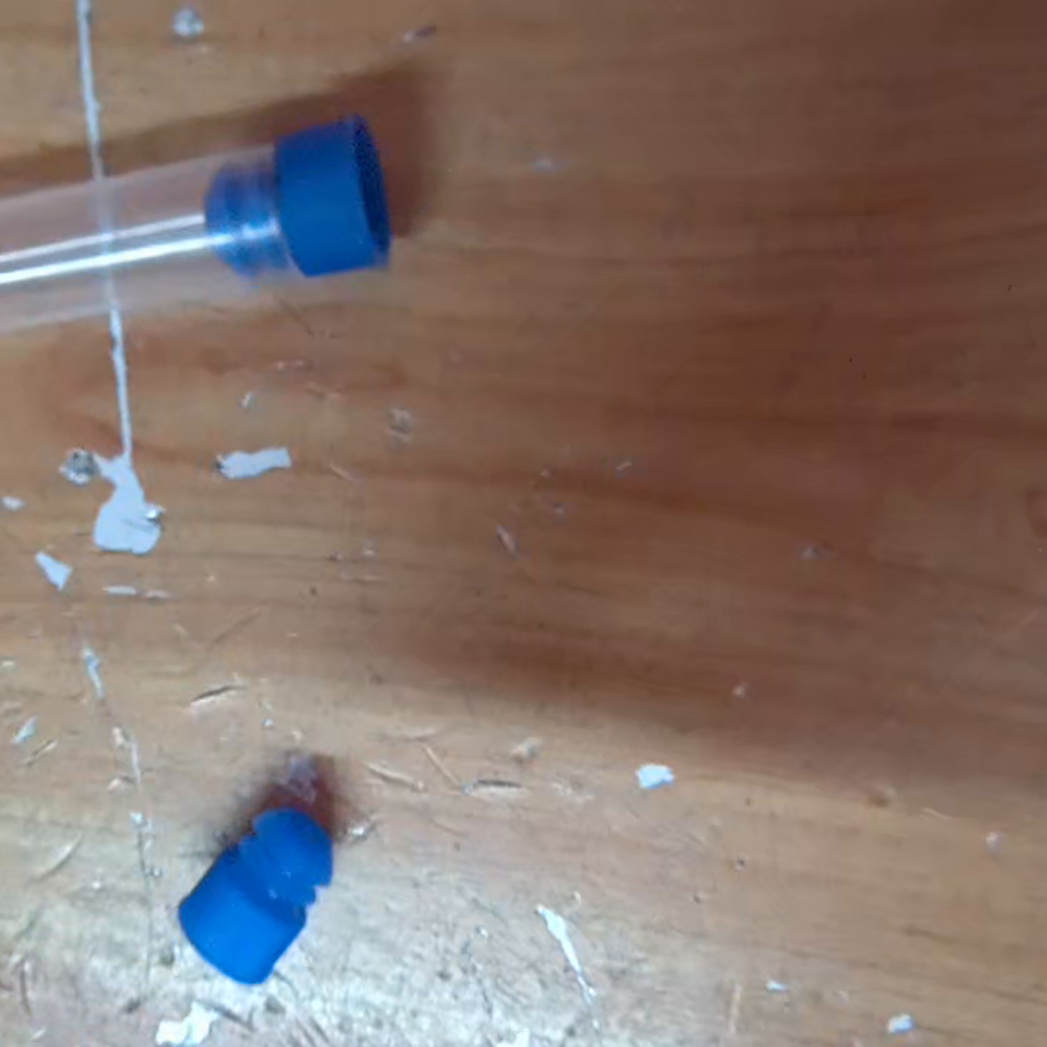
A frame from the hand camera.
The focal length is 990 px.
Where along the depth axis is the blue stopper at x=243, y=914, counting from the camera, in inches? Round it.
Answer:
5 in
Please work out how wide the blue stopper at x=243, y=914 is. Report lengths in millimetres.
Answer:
15 mm
